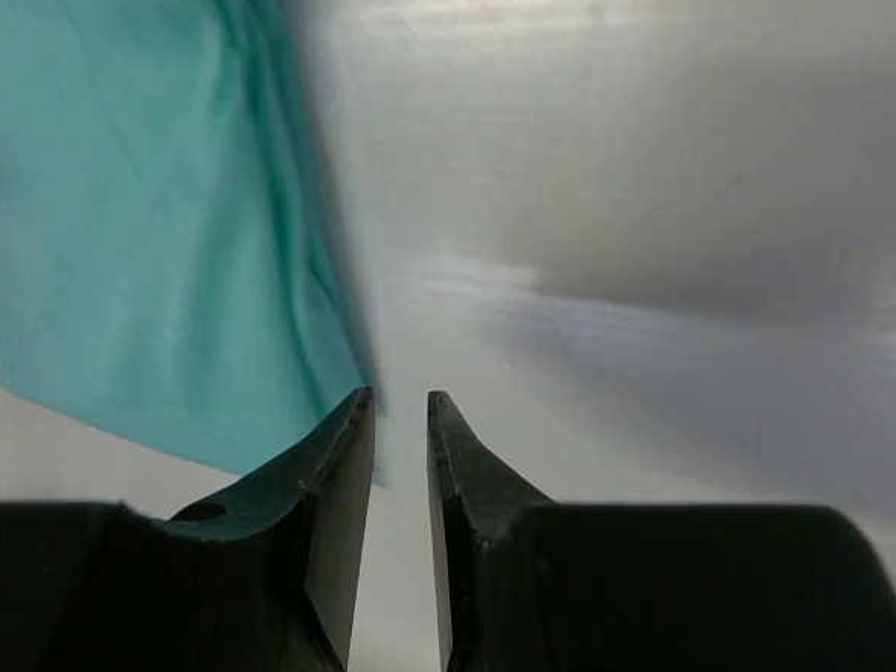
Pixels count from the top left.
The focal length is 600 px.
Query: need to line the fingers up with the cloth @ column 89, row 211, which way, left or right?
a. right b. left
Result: b. left
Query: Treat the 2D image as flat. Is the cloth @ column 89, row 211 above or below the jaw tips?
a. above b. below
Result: a. above
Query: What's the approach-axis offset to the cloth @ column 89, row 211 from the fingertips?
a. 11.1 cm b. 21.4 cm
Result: a. 11.1 cm
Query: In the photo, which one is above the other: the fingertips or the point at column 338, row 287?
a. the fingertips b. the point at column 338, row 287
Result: b. the point at column 338, row 287
